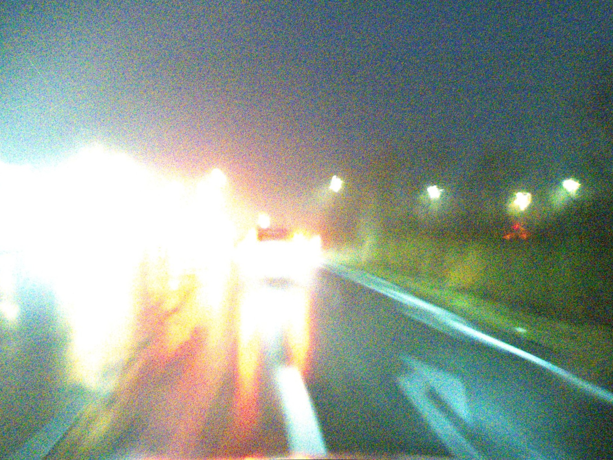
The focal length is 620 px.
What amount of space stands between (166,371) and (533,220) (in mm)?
12227

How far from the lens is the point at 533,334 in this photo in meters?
9.15

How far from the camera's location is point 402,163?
3134 cm

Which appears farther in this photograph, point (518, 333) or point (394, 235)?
point (394, 235)

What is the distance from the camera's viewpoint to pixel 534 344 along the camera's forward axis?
7962 mm

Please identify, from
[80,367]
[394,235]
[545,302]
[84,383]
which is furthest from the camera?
[394,235]

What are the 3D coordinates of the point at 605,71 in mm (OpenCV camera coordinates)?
(6950, -3511, 14272)

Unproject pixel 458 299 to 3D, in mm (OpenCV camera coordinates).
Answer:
(3238, 1414, 13112)

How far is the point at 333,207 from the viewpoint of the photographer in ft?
139

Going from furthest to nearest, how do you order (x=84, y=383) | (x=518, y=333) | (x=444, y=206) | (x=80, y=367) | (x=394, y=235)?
(x=394, y=235), (x=444, y=206), (x=518, y=333), (x=80, y=367), (x=84, y=383)

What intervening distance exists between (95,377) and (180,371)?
0.87 meters

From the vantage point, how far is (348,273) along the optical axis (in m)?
19.7

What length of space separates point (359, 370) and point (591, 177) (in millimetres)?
9872

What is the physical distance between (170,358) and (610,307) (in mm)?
8973

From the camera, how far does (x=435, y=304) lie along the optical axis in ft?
38.5

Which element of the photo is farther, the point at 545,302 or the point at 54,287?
the point at 54,287

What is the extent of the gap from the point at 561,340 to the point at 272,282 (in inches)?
330

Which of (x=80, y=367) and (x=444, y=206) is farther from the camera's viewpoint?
(x=444, y=206)

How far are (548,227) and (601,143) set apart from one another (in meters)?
2.37

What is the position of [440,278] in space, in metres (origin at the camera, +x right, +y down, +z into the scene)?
(4.17, 1.45, 19.19)

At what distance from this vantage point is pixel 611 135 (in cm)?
1497

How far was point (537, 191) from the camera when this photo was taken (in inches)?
650

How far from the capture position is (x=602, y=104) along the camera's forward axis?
1374 centimetres
